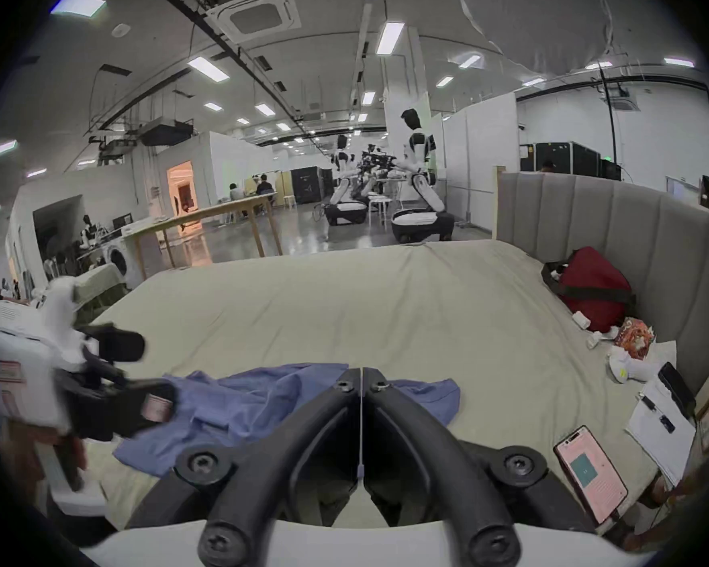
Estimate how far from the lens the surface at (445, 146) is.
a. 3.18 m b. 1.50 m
a.
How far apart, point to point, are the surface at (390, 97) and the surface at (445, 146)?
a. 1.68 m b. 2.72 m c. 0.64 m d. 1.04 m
b.
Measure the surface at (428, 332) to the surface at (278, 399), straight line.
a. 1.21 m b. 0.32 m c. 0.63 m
b.
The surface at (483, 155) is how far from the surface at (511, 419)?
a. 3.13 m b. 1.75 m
a.
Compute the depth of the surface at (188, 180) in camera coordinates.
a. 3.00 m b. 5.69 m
b.
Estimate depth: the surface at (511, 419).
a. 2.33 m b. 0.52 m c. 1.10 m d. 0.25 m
d.
